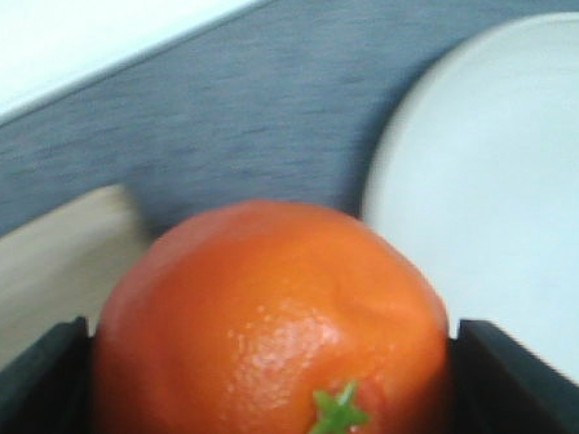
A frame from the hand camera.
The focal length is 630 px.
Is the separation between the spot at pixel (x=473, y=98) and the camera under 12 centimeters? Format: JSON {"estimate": false}
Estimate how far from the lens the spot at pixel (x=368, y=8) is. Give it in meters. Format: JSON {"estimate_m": 0.265}
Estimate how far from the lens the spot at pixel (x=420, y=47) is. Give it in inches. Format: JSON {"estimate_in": 10.5}
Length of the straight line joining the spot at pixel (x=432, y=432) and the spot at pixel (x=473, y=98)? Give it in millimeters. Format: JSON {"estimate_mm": 181}
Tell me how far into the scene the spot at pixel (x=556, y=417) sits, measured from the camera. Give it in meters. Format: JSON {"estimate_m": 0.079}
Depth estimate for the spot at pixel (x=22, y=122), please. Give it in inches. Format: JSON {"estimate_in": 8.4}
